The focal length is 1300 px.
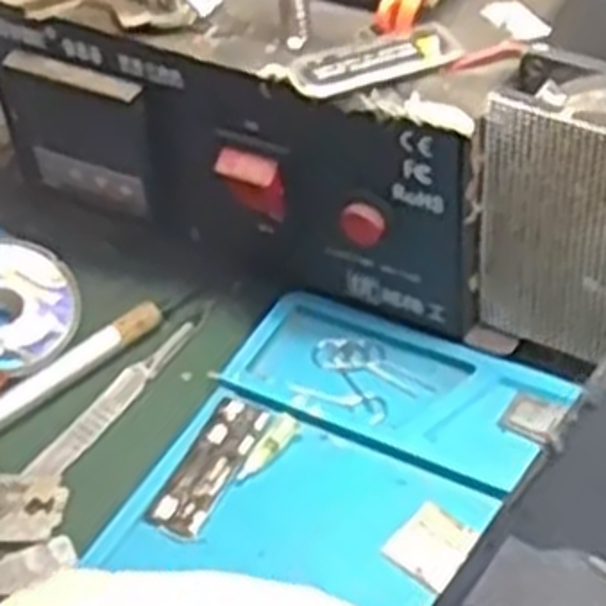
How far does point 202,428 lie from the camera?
14.56 inches

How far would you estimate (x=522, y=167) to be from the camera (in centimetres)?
32.8

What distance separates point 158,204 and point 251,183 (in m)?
0.04

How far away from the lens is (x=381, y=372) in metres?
0.38

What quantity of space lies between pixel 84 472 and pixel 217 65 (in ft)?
0.39

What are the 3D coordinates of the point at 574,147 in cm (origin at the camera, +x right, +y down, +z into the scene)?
(6.6, -3.8, 31.4)

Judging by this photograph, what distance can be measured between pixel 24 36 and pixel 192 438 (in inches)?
5.16

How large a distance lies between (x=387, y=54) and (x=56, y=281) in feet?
0.44

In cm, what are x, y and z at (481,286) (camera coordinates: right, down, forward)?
(5.0, -0.5, 36.3)

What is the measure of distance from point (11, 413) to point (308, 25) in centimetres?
14.1

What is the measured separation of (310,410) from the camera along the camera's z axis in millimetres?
370

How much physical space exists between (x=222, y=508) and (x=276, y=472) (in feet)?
0.06

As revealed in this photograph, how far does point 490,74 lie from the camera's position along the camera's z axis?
335 mm

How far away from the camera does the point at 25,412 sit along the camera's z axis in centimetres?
38.1

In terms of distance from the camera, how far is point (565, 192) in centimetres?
32.4

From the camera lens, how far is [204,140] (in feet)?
1.24

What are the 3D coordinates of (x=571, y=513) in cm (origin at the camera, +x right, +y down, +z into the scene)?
(4.8, 3.8, 23.4)

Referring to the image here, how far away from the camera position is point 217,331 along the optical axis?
39.8 cm
